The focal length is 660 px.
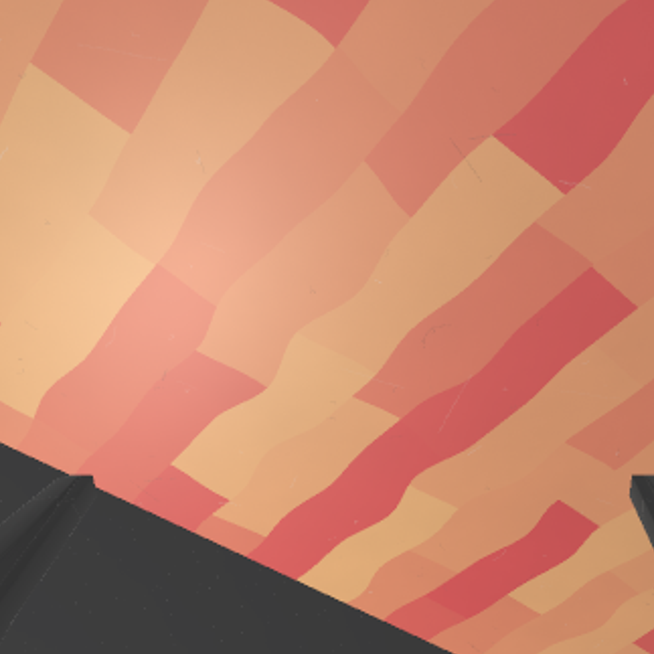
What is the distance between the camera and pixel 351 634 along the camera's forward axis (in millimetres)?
704

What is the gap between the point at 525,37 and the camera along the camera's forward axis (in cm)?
18.4

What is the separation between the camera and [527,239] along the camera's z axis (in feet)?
0.740

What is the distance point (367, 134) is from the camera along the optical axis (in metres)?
0.208

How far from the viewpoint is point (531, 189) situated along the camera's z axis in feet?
0.701

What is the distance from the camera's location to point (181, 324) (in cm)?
26.2

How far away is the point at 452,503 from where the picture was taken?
1.030ft
